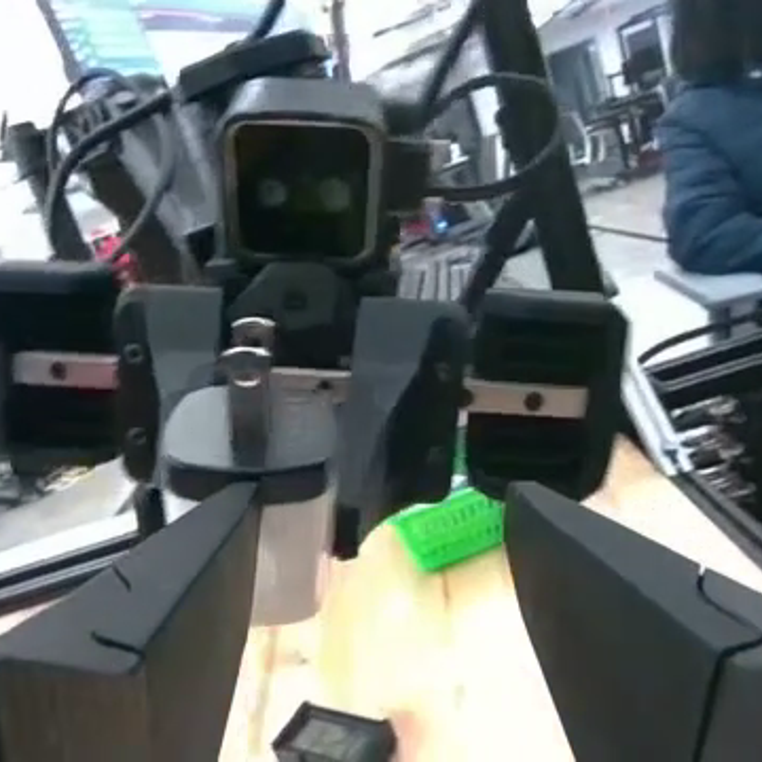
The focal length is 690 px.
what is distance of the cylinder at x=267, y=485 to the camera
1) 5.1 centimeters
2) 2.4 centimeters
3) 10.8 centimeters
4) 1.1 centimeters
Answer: 3
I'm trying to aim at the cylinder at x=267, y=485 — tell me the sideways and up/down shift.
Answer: left: 1.9 centimeters, up: 0.4 centimeters
